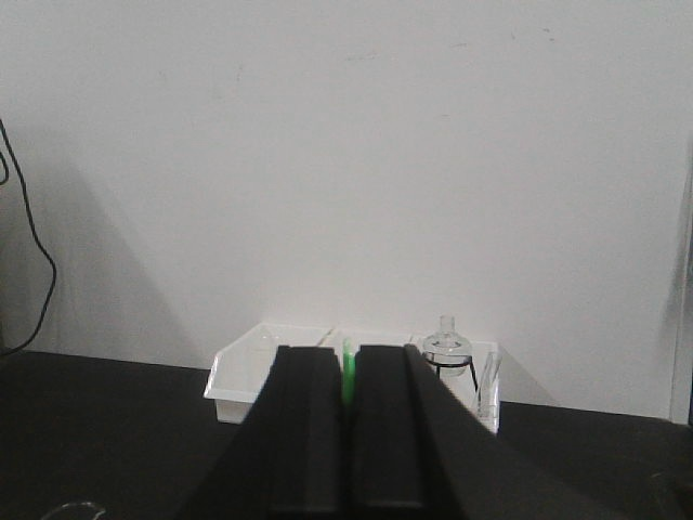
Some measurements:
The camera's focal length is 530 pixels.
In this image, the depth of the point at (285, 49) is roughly 39.4 in.
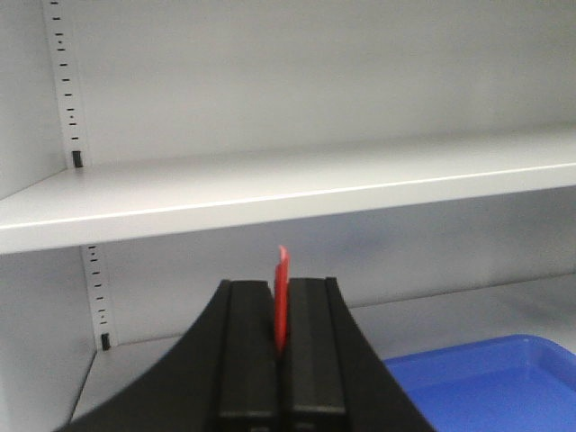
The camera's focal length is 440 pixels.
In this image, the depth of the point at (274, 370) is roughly 3.2 in.
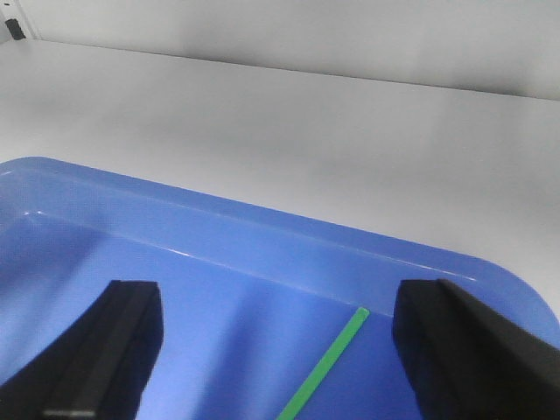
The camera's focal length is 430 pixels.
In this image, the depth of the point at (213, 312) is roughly 8.4 in.
